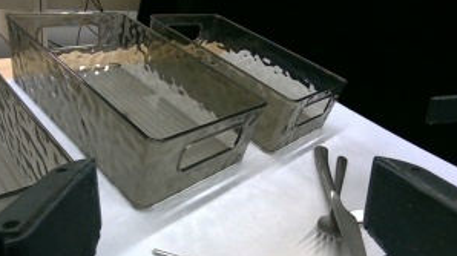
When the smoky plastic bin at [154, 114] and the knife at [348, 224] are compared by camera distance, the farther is the smoky plastic bin.
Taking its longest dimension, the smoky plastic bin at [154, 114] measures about 27.6cm.
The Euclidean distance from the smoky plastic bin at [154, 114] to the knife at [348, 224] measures 25.1cm.
